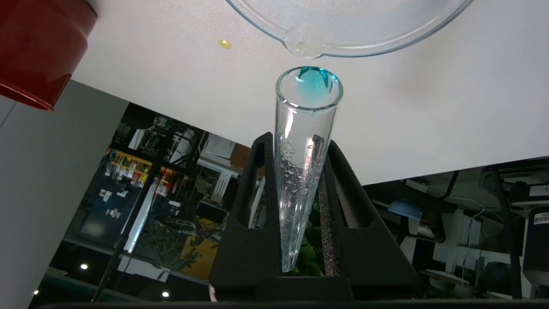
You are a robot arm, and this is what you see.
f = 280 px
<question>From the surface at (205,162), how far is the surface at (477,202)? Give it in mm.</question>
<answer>About 2456 millimeters apart.</answer>
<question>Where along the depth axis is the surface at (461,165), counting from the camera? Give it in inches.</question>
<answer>It's 10.8 inches away.</answer>
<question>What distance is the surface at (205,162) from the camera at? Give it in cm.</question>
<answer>Roughly 274.0 centimeters.</answer>
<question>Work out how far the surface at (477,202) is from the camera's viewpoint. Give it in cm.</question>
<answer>That's 231.4 centimeters.</answer>
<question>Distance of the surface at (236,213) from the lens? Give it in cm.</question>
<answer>I'd say 8.8 centimeters.</answer>
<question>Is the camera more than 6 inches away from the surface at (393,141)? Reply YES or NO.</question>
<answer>YES.</answer>
